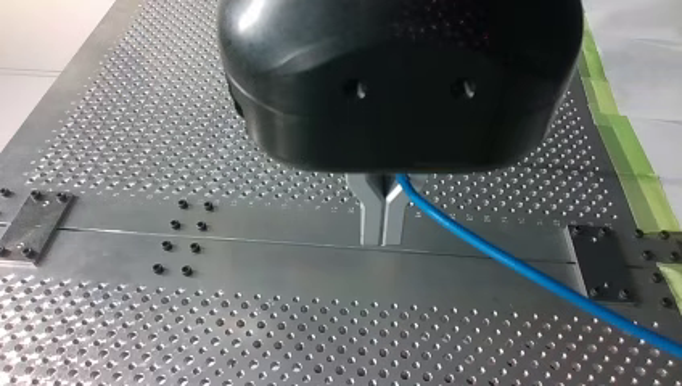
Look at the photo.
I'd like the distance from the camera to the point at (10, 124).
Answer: approximately 67.0 cm
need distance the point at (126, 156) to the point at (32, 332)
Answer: approximately 24.4 cm
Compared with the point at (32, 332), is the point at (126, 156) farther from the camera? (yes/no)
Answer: yes
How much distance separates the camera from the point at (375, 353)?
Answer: approximately 46.2 cm
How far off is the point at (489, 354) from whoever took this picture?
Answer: approximately 46.4 cm
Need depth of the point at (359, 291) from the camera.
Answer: approximately 50.5 cm
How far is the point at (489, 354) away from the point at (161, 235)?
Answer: approximately 36.8 cm
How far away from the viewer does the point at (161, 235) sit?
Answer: approximately 54.6 cm
